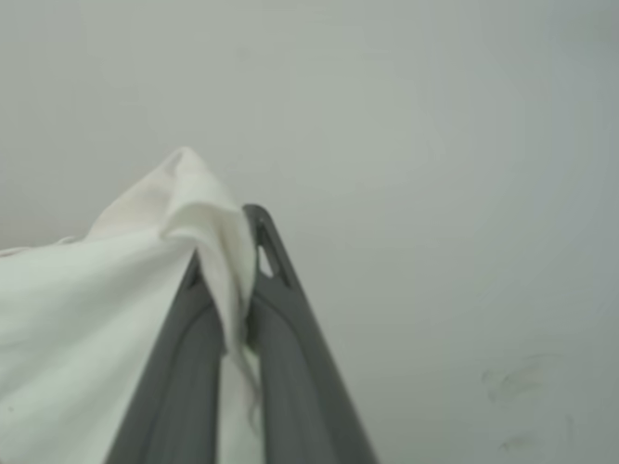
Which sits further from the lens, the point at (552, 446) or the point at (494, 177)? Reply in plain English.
As for the point at (494, 177) and the point at (552, 446), the farther away is the point at (552, 446).
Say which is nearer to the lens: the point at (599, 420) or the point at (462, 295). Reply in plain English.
Out of the point at (599, 420) and the point at (462, 295), closest to the camera is the point at (462, 295).
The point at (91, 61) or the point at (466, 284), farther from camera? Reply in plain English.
Of the point at (91, 61) and the point at (466, 284), the more remote from the camera is the point at (466, 284).
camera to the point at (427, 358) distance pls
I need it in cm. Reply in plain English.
In camera coordinates, the point at (427, 358) has a depth of 52.0 centimetres.
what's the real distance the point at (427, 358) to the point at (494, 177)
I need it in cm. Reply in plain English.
Between the point at (427, 358) and the point at (494, 177), the distance is 20.3 centimetres.
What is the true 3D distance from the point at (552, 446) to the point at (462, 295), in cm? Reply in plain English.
The straight-line distance between the point at (552, 446) and the point at (462, 295) is 24.3 centimetres.
